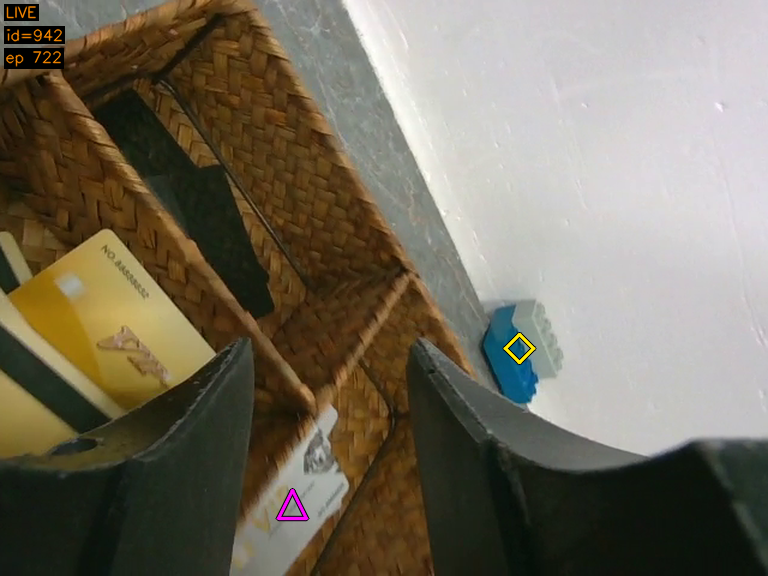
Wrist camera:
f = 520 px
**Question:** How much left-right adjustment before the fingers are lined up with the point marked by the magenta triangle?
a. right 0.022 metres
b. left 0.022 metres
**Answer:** b

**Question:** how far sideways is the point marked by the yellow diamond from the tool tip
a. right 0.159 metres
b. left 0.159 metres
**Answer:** a

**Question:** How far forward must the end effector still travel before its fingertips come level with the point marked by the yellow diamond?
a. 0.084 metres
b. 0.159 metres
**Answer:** b

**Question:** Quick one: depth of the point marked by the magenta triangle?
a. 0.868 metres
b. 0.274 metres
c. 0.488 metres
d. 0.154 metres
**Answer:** b

